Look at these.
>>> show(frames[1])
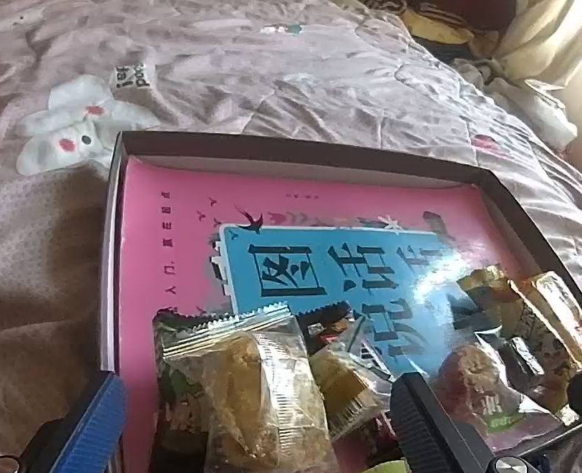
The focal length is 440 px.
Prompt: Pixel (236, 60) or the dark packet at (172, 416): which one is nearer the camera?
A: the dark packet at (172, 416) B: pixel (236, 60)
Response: A: the dark packet at (172, 416)

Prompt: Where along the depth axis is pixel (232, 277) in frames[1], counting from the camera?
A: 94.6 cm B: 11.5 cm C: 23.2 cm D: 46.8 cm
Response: C: 23.2 cm

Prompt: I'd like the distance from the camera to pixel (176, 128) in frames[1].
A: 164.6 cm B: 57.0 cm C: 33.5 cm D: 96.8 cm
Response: C: 33.5 cm

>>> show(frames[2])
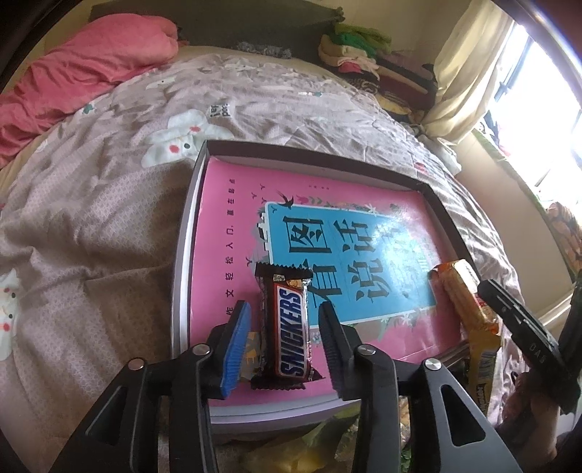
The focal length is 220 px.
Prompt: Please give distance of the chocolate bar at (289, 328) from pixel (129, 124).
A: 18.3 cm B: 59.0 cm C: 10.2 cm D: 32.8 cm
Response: D: 32.8 cm

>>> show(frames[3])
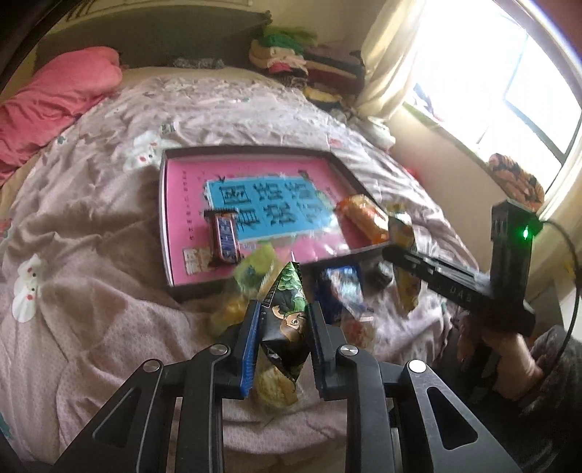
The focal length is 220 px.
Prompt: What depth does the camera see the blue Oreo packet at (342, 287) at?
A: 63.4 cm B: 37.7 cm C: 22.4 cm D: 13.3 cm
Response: C: 22.4 cm

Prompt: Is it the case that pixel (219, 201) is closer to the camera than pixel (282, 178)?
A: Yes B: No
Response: A: Yes

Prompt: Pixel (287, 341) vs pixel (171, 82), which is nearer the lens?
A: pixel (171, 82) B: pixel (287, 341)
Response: B: pixel (287, 341)

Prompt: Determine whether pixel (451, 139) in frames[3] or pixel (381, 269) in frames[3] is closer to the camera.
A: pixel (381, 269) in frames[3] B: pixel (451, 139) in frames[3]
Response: A: pixel (381, 269) in frames[3]

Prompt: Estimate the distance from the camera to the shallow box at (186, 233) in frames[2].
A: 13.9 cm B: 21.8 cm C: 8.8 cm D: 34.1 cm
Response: A: 13.9 cm

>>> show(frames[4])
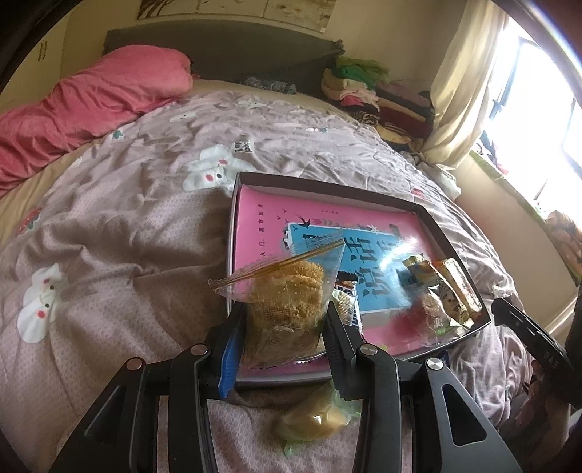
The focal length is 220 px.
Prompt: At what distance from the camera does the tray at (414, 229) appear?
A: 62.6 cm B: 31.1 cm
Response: B: 31.1 cm

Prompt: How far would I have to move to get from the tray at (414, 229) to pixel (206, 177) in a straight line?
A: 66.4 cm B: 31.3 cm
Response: B: 31.3 cm

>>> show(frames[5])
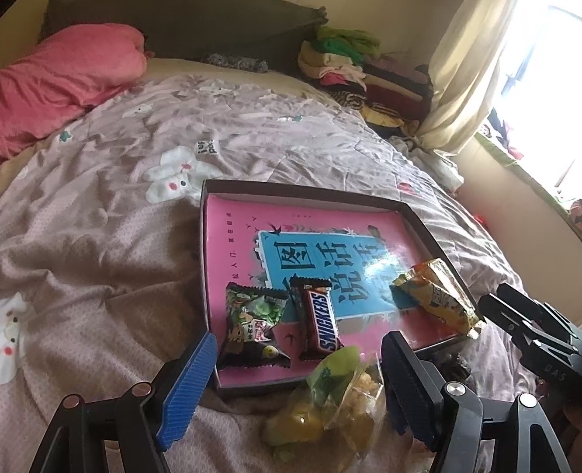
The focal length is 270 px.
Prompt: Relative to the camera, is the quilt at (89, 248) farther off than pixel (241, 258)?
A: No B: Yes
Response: A: No

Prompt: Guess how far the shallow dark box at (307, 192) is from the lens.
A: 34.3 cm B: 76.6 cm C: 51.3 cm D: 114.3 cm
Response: A: 34.3 cm

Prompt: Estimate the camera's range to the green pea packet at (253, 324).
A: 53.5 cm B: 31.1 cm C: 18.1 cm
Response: C: 18.1 cm

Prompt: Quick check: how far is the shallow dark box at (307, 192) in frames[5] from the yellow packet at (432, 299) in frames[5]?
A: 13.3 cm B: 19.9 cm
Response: B: 19.9 cm

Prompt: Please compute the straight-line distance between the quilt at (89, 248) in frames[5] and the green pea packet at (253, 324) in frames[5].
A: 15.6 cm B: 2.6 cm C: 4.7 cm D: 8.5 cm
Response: A: 15.6 cm

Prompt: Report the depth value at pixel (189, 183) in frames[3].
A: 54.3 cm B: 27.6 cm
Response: B: 27.6 cm

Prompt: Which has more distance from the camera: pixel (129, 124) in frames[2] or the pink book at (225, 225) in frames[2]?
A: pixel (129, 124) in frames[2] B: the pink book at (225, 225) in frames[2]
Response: A: pixel (129, 124) in frames[2]

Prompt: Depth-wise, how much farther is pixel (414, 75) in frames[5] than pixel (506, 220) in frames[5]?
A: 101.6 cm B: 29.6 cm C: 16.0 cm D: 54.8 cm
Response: B: 29.6 cm

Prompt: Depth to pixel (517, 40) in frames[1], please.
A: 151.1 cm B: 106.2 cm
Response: A: 151.1 cm

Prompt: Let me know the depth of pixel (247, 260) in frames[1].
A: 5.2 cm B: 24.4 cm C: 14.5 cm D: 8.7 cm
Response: B: 24.4 cm

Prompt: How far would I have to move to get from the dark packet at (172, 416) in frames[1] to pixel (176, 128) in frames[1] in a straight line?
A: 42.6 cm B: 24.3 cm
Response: B: 24.3 cm

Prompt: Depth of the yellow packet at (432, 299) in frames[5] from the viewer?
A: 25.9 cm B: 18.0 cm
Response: A: 25.9 cm

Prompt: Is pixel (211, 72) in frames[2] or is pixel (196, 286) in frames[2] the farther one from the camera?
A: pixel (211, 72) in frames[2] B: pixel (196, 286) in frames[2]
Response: A: pixel (211, 72) in frames[2]

